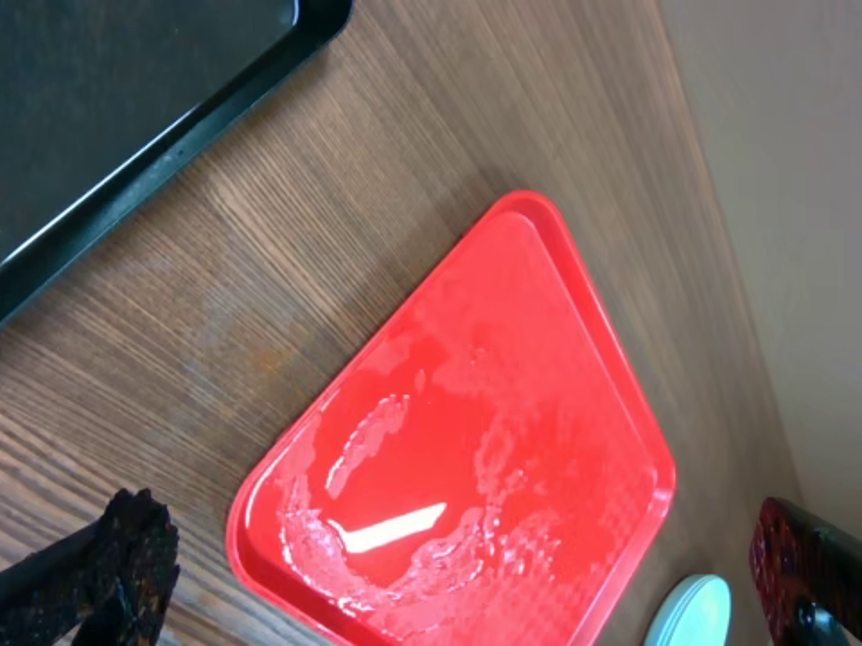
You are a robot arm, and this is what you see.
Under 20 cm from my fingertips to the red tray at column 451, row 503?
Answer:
no
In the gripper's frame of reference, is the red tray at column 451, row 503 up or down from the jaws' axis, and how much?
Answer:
down by 21.7 cm
